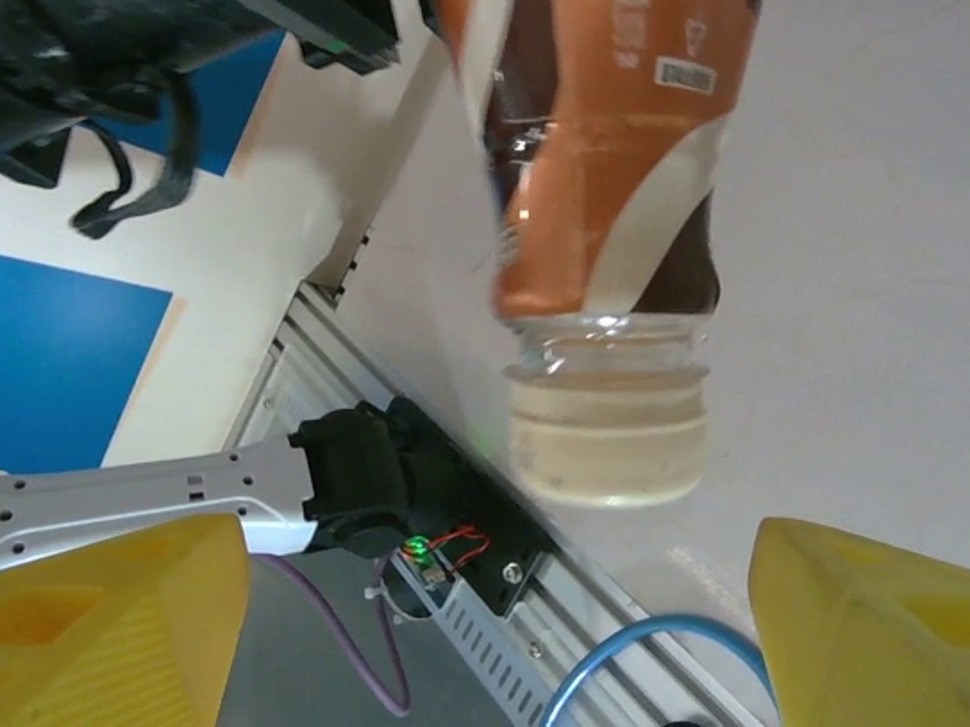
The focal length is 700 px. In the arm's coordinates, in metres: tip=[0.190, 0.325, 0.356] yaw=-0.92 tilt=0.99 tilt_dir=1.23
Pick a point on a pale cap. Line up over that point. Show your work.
Pale cap: pixel (610, 442)
Where the gripper would land: (943, 532)
Gap right in the picture: about 0.008 m (measured parallel to the ground, though from here the point appears left of the landing spot)
Gap up in the picture: about 0.015 m
Picture right, in the arm's axes = (cos(yaw), sin(yaw)) = (cos(-0.92), sin(-0.92)) = (0.606, -0.796)
Picture up, in the arm's axes = (-sin(yaw), cos(yaw)) = (0.796, 0.606)
Move = gap right * picture right + gap up * picture up = 0.008 * (0.606, -0.796) + 0.015 * (0.796, 0.606) = (0.017, 0.003) m
New position = tip + move = (0.190, 0.325) + (0.017, 0.003) = (0.207, 0.328) m
Distance to move = sqrt(0.017^2 + 0.003^2) = 0.017 m
Lined up before moving (within 0.02 m)? 0.017 < 0.02, so yes
